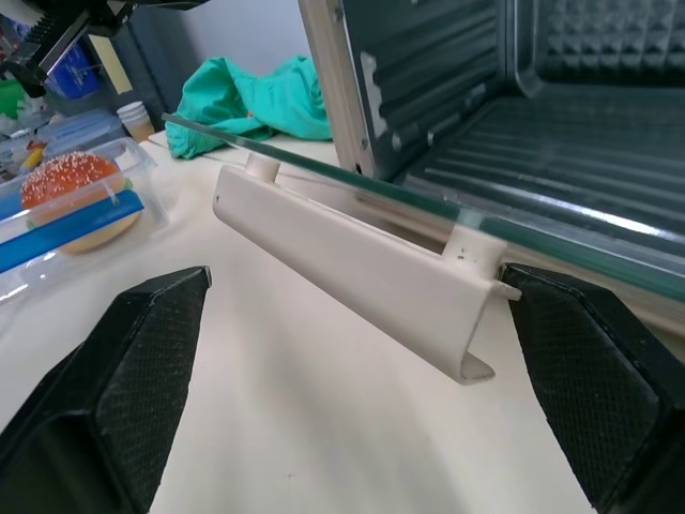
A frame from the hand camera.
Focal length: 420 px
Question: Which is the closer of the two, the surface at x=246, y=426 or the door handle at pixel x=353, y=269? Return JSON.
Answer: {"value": "door handle at pixel x=353, y=269"}

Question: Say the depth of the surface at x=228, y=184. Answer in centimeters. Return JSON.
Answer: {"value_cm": 15.3}

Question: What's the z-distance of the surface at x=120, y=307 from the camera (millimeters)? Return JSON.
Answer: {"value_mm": 72}

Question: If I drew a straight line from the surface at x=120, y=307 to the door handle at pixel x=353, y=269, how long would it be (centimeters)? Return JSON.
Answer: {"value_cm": 5.4}

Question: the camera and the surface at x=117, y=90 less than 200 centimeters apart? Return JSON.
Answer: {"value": true}

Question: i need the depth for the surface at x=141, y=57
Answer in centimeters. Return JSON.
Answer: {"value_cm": 91.5}

